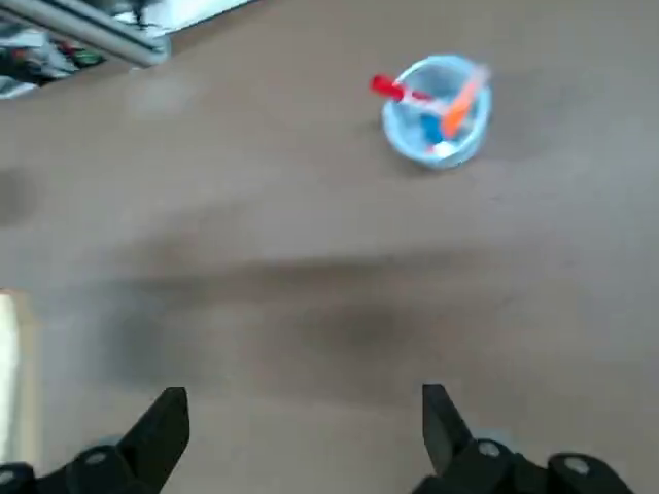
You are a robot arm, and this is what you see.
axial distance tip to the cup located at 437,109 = 242 millimeters
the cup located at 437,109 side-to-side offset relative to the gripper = 108 millimeters right
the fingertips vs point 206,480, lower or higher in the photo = higher
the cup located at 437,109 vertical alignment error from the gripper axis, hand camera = 160 millimeters up
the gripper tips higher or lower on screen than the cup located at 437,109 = lower
